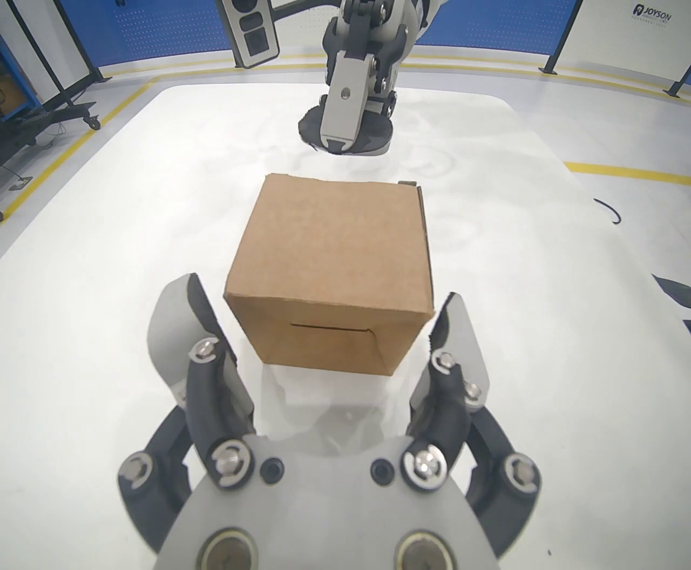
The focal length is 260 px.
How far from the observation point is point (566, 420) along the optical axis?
0.143 meters

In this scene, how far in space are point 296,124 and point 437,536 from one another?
16.15 inches

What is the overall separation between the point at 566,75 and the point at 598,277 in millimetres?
3586

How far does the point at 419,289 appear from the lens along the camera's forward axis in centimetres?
9.7

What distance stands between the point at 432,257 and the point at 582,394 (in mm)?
134

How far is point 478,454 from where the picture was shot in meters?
0.076

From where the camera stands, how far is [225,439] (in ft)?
0.207

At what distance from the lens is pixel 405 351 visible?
12.3cm

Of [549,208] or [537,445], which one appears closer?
[537,445]

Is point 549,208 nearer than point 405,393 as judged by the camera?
No

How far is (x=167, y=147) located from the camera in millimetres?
315

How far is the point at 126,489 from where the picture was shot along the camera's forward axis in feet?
0.199

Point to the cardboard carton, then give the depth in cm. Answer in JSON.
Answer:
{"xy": [333, 254], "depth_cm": 10.6}

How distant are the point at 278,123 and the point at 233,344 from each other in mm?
320

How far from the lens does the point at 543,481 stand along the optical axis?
126 millimetres

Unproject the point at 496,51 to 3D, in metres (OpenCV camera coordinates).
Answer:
(1.563, -2.237, 2.231)

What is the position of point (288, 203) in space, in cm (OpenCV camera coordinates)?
(-2.0, -4.2, 12.5)

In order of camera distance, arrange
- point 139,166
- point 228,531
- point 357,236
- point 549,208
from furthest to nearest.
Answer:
1. point 139,166
2. point 549,208
3. point 357,236
4. point 228,531
